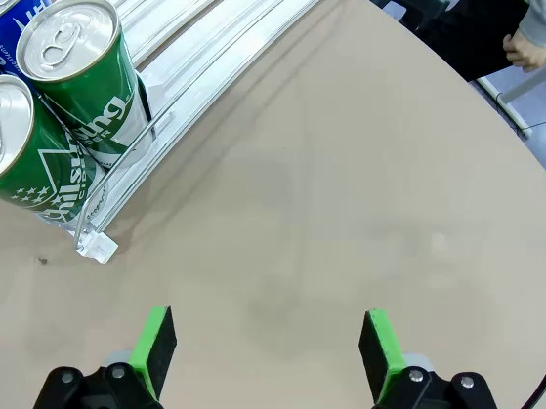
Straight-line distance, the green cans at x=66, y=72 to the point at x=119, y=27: 3.2 centimetres.
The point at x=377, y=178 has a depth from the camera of 29.4 centimetres.
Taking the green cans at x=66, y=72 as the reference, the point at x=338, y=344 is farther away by 13.7 centimetres.
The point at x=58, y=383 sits 7.9 centimetres from the camera.
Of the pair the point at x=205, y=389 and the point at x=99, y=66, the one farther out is the point at x=205, y=389.
